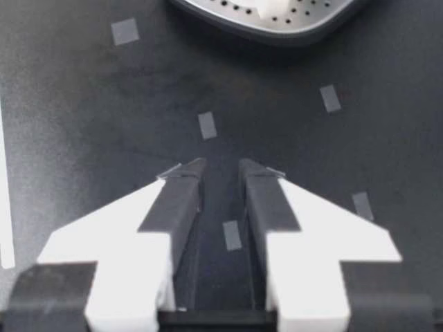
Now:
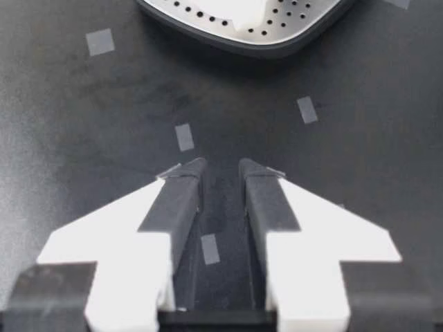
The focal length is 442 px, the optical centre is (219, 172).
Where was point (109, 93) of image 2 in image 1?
[133, 82]
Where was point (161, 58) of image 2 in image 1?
[185, 47]
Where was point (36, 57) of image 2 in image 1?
[62, 47]
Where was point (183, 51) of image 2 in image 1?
[206, 40]
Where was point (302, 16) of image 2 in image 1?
[327, 5]
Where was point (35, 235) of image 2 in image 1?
[62, 220]
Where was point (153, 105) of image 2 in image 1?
[176, 94]
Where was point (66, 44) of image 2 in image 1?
[92, 34]
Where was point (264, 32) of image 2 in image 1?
[287, 21]
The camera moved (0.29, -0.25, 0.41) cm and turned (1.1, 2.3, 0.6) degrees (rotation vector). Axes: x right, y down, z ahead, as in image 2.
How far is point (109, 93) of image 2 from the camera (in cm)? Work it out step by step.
In image 1: (133, 82)
Lens distortion: small
With the camera's turn undone = (133, 82) rotated by (-1.1, -2.3, -0.6) degrees = (114, 91)
Disparity in x = 114 - 109 = 5 px, too small to triangulate
Estimated depth ≈ 32.3 cm
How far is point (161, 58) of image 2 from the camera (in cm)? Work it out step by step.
In image 1: (185, 47)
Lens distortion: small
With the camera's turn undone = (185, 47) rotated by (-1.1, -2.3, -0.6) degrees = (166, 56)
Disparity in x = 166 - 161 = 5 px, too small to triangulate
Estimated depth ≈ 32.8 cm
